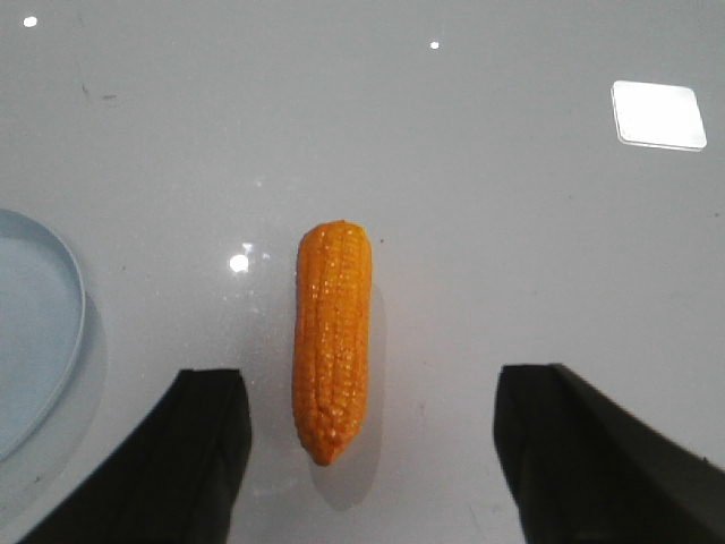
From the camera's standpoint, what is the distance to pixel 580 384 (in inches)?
3.98

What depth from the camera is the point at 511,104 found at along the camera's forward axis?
43.2cm

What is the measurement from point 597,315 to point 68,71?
0.425 m

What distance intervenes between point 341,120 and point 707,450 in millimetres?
310

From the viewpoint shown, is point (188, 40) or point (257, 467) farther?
point (188, 40)

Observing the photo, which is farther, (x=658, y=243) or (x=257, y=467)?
(x=658, y=243)

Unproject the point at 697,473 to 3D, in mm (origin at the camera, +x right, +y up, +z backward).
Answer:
(46, -29, -76)

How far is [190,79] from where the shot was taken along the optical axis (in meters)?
0.439

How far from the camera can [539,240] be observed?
366 mm

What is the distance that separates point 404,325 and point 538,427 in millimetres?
238

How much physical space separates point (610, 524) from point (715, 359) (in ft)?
0.994

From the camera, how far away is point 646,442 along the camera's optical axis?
8.3 centimetres

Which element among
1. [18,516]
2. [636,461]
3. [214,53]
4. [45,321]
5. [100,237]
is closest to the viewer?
[636,461]

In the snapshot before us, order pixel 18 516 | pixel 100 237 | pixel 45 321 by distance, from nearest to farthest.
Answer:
pixel 18 516 < pixel 45 321 < pixel 100 237

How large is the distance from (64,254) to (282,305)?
13.8cm

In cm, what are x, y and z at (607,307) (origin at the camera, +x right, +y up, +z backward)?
(15.1, -3.0, -34.1)

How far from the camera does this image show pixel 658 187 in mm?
391

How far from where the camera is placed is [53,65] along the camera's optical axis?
44.4cm

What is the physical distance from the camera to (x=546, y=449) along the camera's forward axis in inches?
3.57

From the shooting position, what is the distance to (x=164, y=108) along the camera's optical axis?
0.422 meters

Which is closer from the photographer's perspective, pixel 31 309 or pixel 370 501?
pixel 370 501

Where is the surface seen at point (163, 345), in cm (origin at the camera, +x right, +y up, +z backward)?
(-11.2, -5.0, -32.3)

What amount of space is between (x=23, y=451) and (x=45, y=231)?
0.132 m
